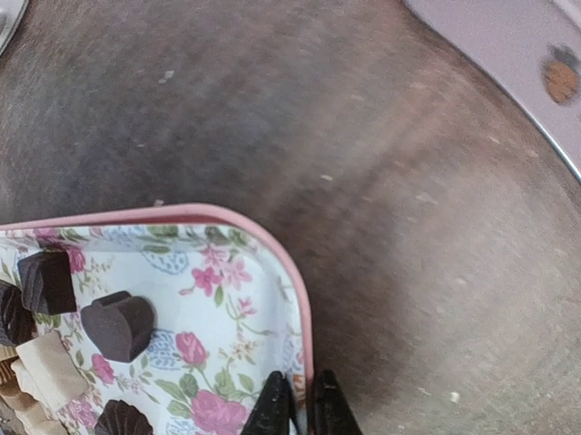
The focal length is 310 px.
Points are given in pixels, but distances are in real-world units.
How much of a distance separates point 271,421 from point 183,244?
0.195ft

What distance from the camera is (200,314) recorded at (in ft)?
0.322

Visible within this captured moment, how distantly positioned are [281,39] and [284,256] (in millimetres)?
71

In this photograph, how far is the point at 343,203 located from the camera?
0.091 metres

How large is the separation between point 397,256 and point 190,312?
0.071m

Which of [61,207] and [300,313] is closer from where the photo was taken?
[300,313]

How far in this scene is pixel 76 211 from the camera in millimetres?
109

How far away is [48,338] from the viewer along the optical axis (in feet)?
0.339

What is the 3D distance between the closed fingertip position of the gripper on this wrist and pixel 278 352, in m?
0.014

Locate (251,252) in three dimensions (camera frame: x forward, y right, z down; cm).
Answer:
(9.0, -1.4, 0.8)

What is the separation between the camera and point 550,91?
2.95 inches

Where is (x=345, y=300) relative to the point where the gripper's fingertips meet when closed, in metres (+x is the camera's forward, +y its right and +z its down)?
(0.001, 0.014, -0.029)

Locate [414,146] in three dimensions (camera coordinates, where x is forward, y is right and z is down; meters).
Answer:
(0.086, 0.035, -0.024)

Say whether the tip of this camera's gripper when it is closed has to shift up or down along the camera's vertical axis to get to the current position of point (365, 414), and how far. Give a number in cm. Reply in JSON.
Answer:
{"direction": "down", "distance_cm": 1.7}

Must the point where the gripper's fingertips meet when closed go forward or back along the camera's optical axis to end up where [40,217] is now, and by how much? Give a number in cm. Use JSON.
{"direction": "forward", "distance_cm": 2.1}

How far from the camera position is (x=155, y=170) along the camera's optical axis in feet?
0.330

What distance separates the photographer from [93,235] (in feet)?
0.308

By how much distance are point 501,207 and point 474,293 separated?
0.096 feet

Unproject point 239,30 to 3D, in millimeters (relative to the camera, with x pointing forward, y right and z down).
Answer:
(91, -21, -69)

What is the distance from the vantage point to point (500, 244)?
8.4cm

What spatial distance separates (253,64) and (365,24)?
4.0 centimetres

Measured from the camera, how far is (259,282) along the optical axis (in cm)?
9.3

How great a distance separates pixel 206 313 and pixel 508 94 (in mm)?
126
